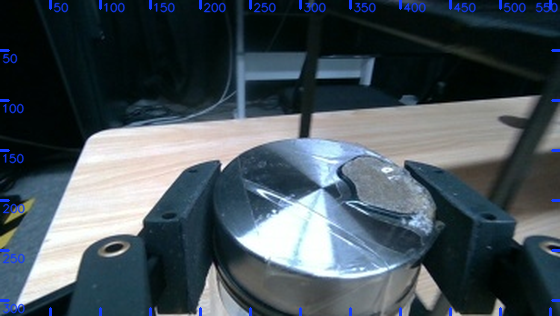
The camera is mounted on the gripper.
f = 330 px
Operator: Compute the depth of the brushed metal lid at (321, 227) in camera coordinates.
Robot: About 7.2 cm
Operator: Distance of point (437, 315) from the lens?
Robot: About 14.6 cm
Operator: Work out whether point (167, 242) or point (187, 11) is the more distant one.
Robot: Point (187, 11)
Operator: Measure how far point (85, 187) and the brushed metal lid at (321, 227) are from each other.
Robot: About 22.1 cm
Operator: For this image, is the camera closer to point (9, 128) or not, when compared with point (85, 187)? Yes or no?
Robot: No
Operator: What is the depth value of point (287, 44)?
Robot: About 140.9 cm
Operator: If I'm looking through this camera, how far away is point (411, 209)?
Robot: About 7.8 cm
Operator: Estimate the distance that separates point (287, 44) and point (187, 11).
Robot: About 42.4 cm
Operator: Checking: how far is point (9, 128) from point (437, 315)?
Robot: About 132.0 cm
